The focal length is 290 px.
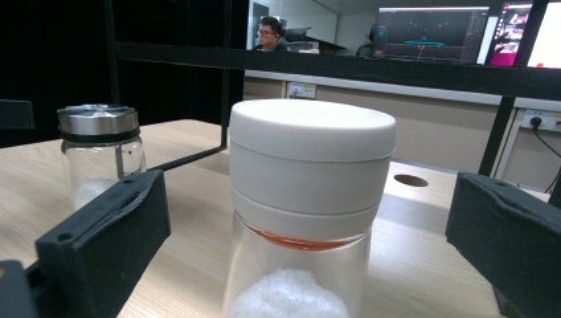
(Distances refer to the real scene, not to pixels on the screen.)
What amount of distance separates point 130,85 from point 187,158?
117.6cm

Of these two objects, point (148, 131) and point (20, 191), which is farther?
point (148, 131)

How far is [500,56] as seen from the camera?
1.581 metres

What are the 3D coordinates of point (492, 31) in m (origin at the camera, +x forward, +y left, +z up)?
(1.608, -1.199, 0.720)

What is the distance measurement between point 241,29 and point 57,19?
2.424 ft

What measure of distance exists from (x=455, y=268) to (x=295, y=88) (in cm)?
164.3

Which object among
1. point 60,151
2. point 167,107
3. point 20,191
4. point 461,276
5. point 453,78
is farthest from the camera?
point 167,107

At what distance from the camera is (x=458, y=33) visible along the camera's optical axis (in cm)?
167.9

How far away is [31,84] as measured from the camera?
1048 millimetres

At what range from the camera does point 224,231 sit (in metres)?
0.272

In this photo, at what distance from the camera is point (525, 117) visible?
1330 mm

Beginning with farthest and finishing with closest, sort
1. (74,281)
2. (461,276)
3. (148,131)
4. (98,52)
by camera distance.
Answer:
1. (98,52)
2. (148,131)
3. (461,276)
4. (74,281)

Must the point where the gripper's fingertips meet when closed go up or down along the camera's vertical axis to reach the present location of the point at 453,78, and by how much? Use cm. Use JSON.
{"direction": "up", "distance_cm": 5.9}

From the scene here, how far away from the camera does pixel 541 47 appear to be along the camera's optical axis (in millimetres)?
1471

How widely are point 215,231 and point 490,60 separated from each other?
1935 mm

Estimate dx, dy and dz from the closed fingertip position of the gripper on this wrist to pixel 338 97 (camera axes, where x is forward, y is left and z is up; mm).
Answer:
(1632, -342, 380)

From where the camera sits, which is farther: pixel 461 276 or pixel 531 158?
pixel 531 158

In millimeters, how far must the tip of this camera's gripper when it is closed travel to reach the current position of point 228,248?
164

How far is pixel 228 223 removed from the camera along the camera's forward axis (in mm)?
287

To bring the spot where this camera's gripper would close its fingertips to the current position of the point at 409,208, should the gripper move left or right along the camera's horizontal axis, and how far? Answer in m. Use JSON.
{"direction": "right", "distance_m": 0.148}

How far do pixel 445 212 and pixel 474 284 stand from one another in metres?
0.130

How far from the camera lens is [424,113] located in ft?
5.043

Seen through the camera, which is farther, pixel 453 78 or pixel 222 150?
pixel 222 150

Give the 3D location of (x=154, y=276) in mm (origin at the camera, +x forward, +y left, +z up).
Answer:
(211, 93, -86)

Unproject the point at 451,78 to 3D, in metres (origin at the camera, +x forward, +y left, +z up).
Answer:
(0.186, -0.112, 0.052)

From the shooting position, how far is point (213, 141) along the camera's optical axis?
1.857 feet

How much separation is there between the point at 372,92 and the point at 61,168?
155.0cm
